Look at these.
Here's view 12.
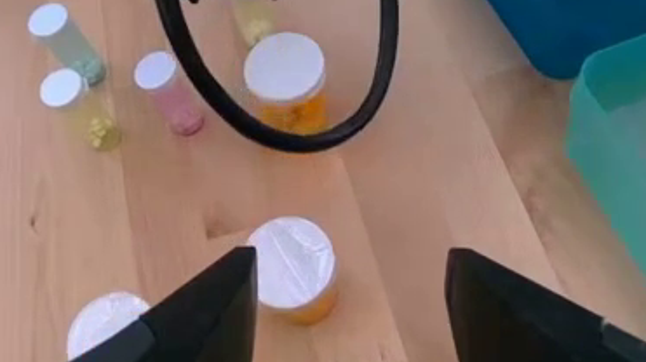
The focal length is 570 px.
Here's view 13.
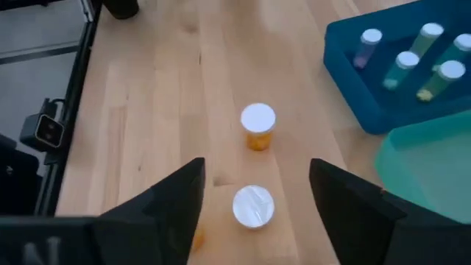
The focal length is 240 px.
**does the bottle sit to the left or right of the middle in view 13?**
right

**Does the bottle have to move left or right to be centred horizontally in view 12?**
right

